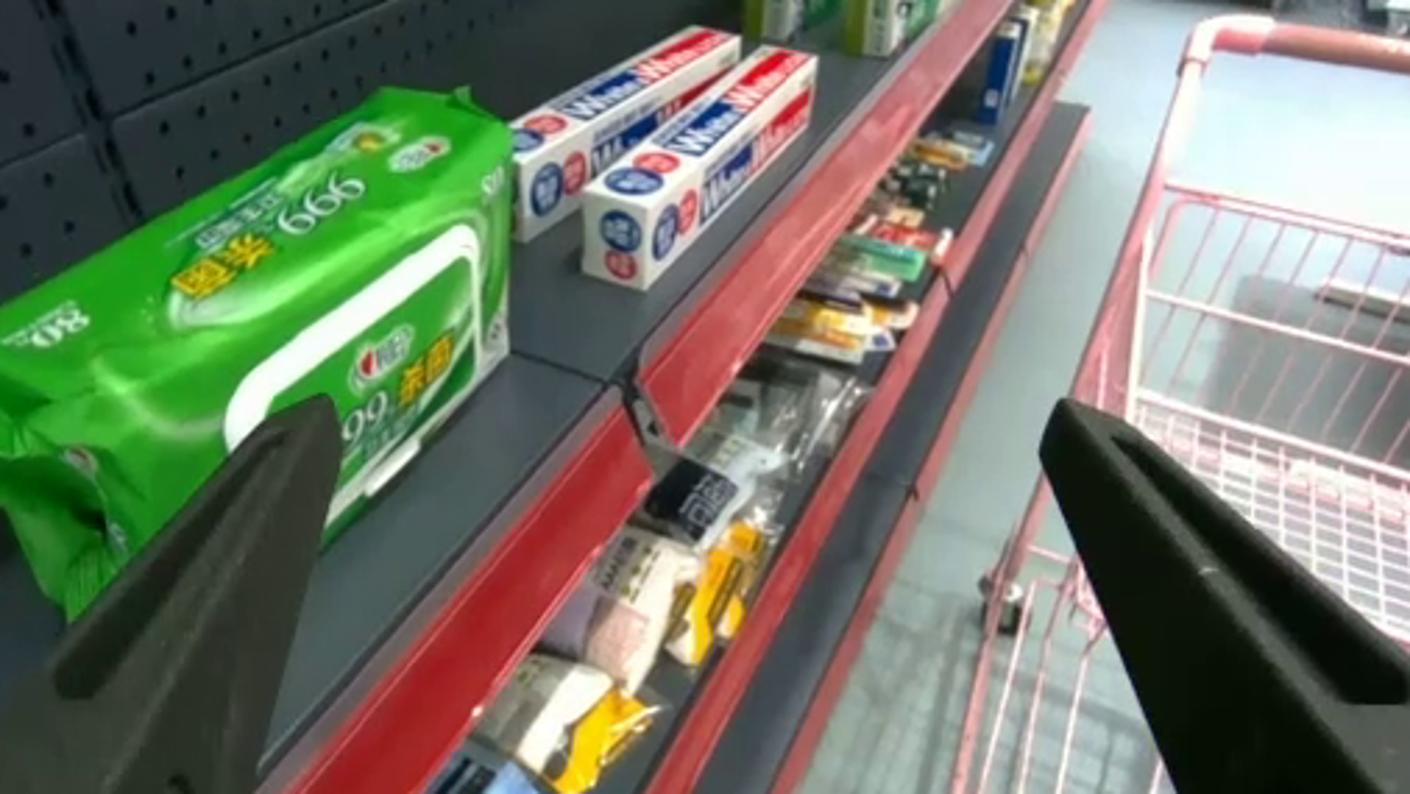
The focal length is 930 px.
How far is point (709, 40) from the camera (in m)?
0.56
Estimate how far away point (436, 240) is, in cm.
30.5
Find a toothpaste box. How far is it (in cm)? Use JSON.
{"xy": [675, 182], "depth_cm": 41.8}
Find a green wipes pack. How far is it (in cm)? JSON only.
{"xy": [310, 285], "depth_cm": 26.8}
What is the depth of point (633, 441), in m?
0.38
